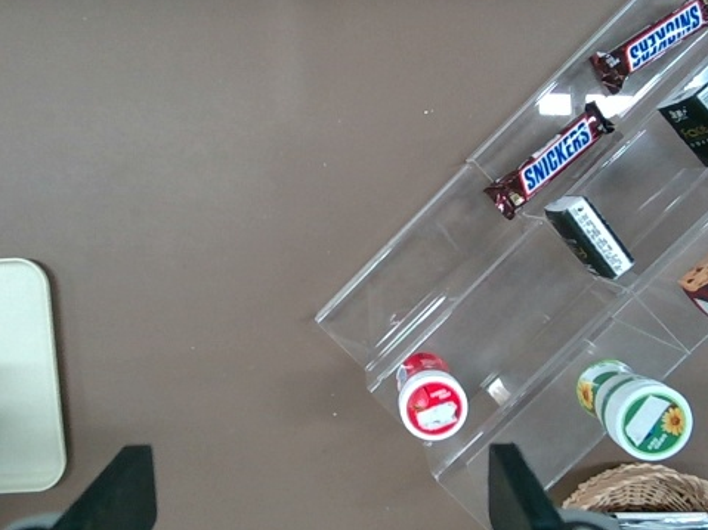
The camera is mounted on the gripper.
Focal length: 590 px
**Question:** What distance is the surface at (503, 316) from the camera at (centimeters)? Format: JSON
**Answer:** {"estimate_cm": 62.0}

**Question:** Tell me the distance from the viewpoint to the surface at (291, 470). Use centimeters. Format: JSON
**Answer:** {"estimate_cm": 64.6}

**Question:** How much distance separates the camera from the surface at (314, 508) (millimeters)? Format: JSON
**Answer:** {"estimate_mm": 651}

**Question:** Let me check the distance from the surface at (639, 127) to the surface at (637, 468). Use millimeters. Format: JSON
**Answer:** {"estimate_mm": 355}

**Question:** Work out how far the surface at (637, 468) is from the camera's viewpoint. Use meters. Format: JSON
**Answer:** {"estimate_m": 0.622}

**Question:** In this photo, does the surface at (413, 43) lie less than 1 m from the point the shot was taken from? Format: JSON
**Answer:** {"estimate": true}

